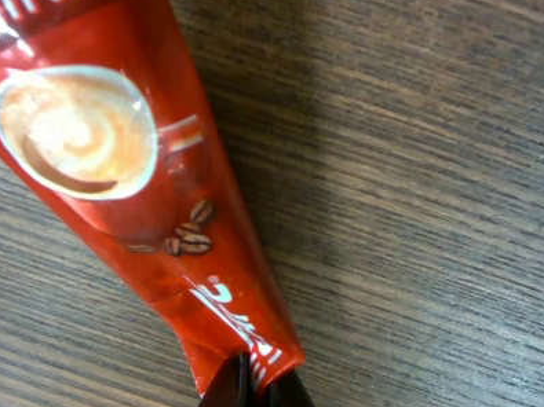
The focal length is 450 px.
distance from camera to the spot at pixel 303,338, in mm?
91 mm
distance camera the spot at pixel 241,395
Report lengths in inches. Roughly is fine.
3 in
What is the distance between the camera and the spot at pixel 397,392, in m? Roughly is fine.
0.09 m
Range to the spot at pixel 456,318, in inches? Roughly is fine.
3 in
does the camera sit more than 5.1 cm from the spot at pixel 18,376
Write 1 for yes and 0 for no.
1
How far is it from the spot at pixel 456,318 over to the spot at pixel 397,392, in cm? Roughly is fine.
2 cm
